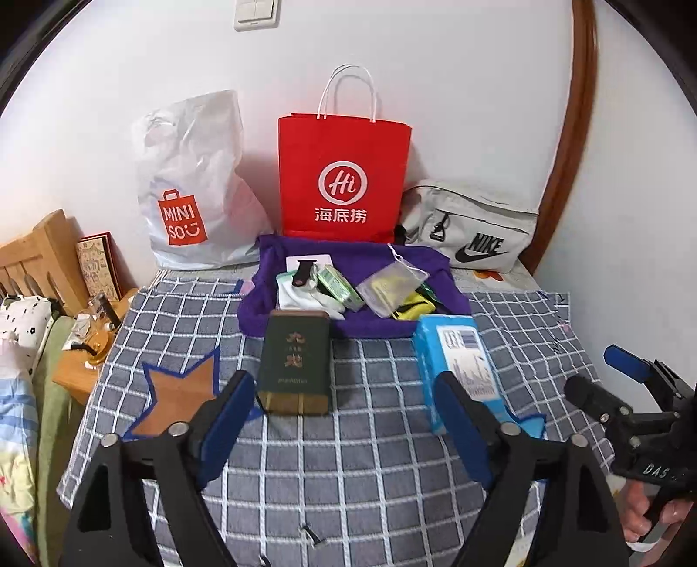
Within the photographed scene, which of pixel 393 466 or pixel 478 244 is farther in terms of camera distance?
pixel 478 244

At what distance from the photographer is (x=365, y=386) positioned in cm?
33.8

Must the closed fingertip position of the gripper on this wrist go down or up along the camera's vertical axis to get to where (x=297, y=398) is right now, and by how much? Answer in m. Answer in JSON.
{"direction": "down", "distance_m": 0.066}

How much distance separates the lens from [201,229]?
0.385 m

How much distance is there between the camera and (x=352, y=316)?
16.61 inches

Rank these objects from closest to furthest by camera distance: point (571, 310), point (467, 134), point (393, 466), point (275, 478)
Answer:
1. point (275, 478)
2. point (393, 466)
3. point (467, 134)
4. point (571, 310)

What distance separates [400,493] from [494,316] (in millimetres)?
362

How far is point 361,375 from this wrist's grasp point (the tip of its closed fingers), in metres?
0.229

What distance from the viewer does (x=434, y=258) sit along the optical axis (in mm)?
514

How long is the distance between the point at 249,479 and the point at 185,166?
1.393ft

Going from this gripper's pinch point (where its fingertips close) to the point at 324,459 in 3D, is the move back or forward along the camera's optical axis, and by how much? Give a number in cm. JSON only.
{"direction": "forward", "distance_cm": 13.2}

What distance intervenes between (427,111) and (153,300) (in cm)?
66.1

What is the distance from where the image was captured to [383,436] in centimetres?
28.8

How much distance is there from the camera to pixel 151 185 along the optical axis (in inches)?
12.67

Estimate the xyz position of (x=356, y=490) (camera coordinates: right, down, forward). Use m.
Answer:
(0.013, 0.202, 0.238)

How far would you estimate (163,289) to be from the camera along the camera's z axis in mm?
416

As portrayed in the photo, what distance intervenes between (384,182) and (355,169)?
5.9 centimetres

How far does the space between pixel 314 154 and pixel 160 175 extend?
25.8 cm

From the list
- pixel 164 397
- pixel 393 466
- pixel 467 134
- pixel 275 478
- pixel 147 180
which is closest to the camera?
pixel 275 478

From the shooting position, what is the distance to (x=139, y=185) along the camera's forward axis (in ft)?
1.102

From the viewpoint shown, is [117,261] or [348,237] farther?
[117,261]

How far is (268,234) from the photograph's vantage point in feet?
1.586

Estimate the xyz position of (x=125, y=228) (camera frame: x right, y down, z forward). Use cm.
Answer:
(-61.3, -20.9, 54.0)

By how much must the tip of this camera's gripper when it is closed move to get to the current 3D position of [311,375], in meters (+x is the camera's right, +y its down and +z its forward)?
(-0.035, 0.041, 0.144)

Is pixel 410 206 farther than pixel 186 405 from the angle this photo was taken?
Yes

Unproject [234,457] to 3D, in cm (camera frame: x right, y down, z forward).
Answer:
(-12.4, 17.3, 24.6)

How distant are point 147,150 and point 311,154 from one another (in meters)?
0.278
